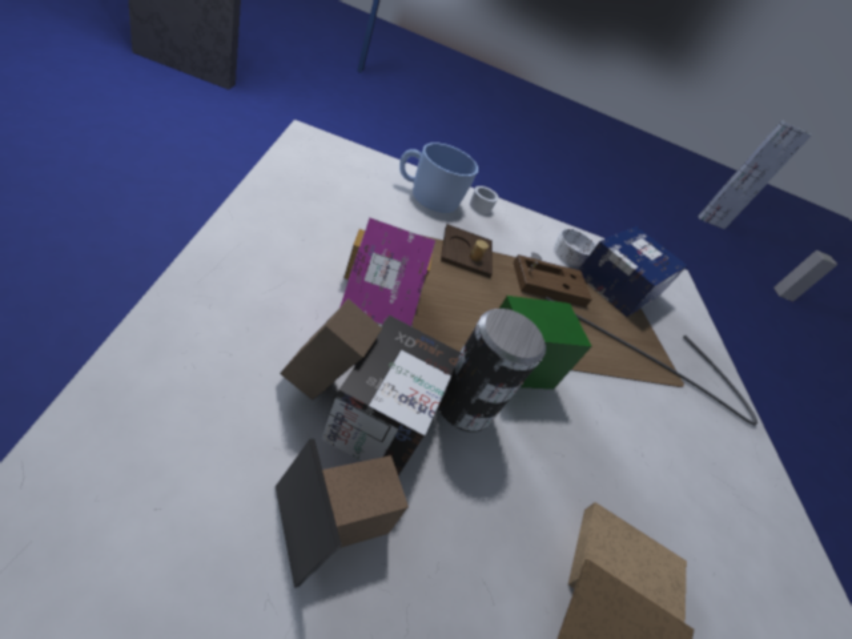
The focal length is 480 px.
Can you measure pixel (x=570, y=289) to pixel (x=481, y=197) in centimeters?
21.9
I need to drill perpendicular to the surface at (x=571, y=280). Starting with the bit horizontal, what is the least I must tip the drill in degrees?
89
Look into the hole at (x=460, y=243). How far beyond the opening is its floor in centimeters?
0.4
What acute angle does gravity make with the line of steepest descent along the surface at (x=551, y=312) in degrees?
90
